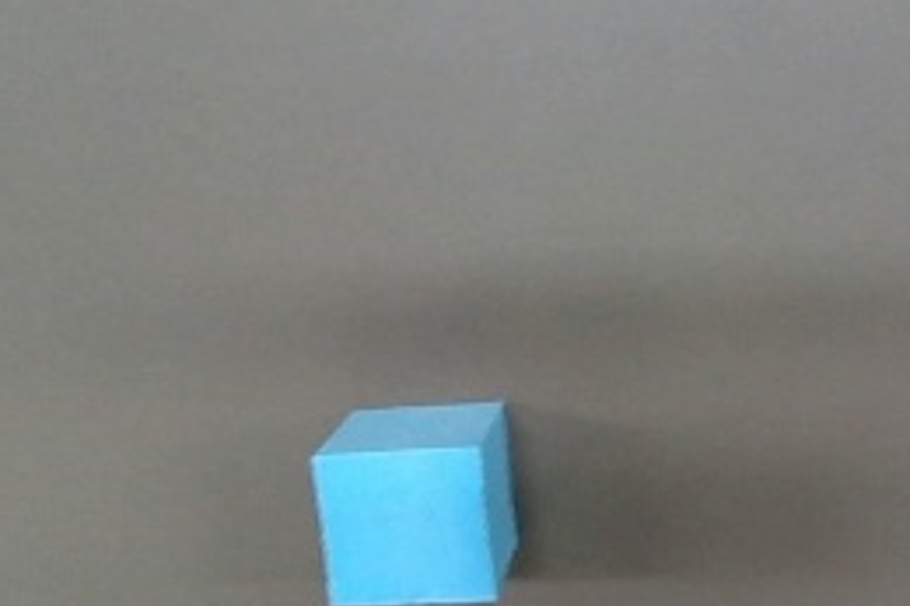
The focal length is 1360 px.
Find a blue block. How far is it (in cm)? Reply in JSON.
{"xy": [418, 506], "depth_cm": 48.9}
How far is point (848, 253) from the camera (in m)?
0.524
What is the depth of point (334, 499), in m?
0.490
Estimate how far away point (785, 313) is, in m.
0.530
